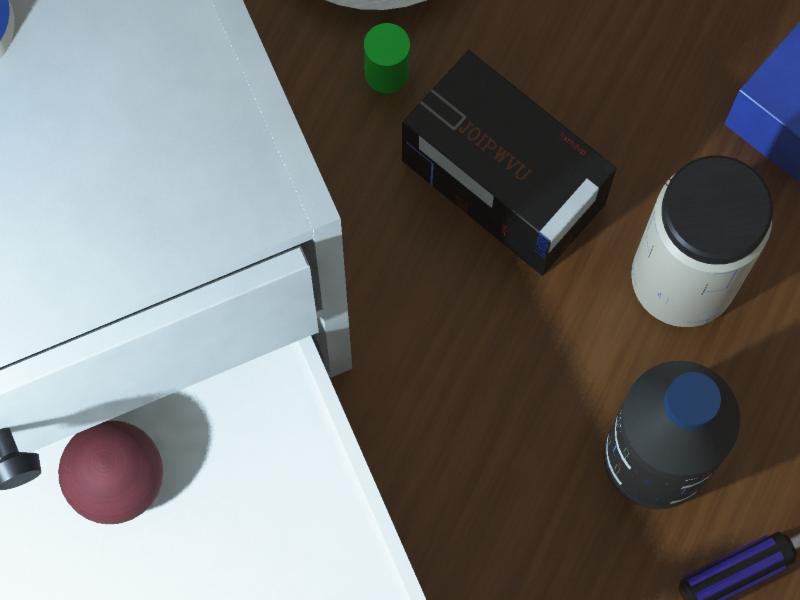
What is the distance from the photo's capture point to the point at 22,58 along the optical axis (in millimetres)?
1038

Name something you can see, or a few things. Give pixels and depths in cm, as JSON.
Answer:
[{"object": "bottle", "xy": [671, 434], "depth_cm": 116.4}, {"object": "cylinder", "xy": [386, 57], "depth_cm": 132.3}]

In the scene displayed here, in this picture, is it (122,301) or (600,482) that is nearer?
(122,301)

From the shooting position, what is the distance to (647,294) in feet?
4.258

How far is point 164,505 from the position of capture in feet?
4.185

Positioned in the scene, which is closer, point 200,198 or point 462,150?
point 200,198

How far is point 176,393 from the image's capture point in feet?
4.248

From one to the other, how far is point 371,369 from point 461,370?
0.189 ft

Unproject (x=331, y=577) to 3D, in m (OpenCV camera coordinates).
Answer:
(-0.042, 0.170, 1.264)

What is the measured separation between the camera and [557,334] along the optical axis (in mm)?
1324

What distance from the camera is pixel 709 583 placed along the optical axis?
1259 mm

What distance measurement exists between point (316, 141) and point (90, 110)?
0.343 m

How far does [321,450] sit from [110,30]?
0.348 meters

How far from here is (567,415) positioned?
1310mm

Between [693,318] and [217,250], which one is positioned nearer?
[217,250]

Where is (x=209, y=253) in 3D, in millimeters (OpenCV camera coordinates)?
(-94, -23, 1011)

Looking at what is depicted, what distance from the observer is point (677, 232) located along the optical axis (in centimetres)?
118.5

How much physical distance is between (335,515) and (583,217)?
0.244 metres
